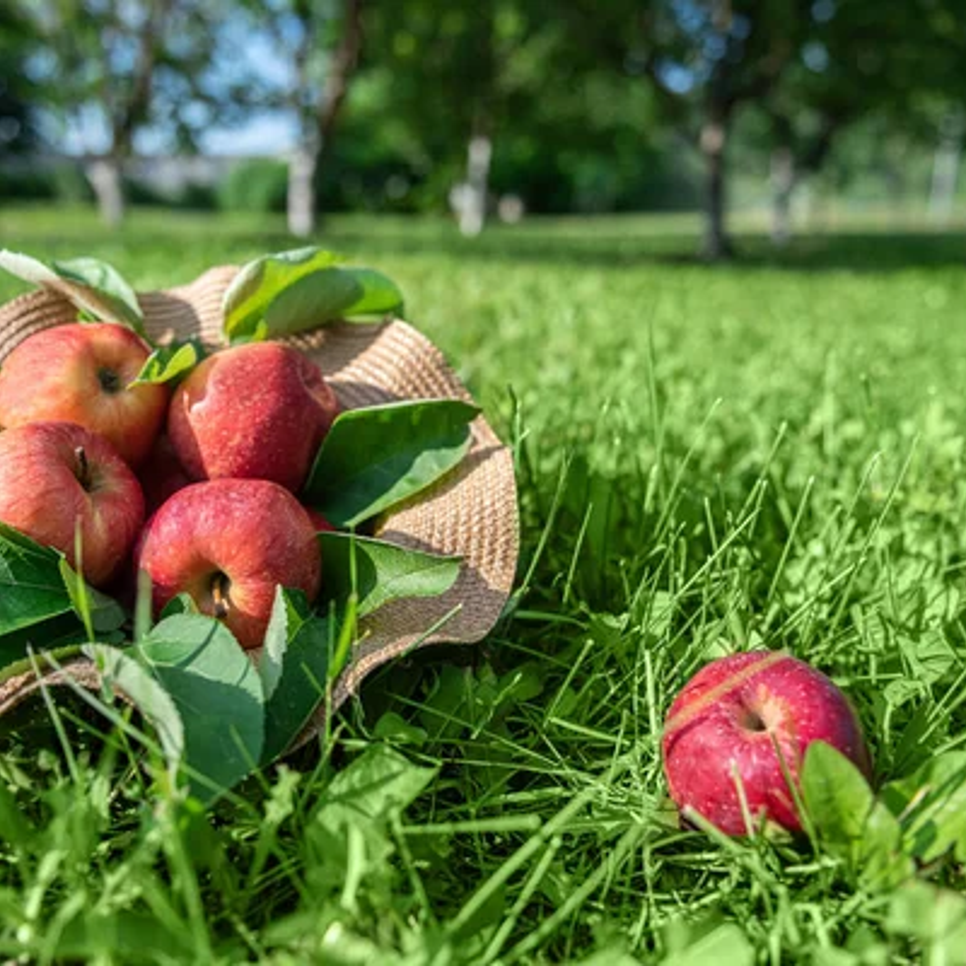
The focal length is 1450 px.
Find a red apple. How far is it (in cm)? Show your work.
Location: (752, 737)
Edge pixels: (670, 790), (834, 687)
Size in pixels = sqrt((834 - 670)**2 + (790 - 687)**2) = 194 px
Actual size ~ 7.0 cm
Distance from the camera = focal length * actual size / size in pixels = 1450 * 7.0 / 194 = 52.3 cm
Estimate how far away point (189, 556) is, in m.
0.577
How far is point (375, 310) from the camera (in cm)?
76.1
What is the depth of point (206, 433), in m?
0.641
